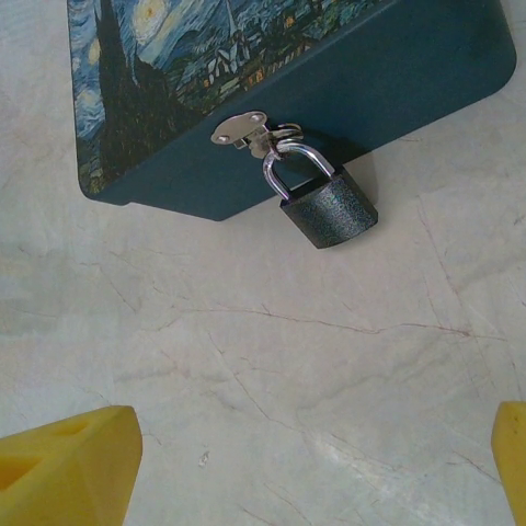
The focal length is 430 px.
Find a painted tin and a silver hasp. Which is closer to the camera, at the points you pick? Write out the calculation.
Painted tin: pixel (292, 66), depth ≈ 12.4 cm
Silver hasp: pixel (242, 128), depth ≈ 14.8 cm
Comparison: 12.4 < 14.8
Closer to the camera: painted tin
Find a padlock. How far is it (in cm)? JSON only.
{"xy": [330, 209], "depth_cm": 17.5}
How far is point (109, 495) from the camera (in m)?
0.08
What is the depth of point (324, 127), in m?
0.16
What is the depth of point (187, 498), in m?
0.24
